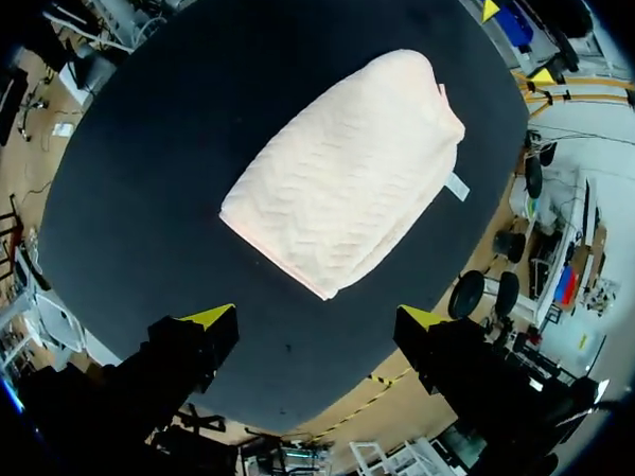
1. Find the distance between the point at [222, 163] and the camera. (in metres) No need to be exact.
0.24 m, roughly.
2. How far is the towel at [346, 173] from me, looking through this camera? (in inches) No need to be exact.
10 in from the camera.
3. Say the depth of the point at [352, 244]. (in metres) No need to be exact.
It's about 0.27 m away.
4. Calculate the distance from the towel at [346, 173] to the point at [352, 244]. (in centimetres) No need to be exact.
It's about 9 cm.
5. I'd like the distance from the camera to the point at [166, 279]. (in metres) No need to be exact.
Roughly 0.25 m from the viewpoint.
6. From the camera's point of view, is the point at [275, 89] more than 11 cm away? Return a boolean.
true
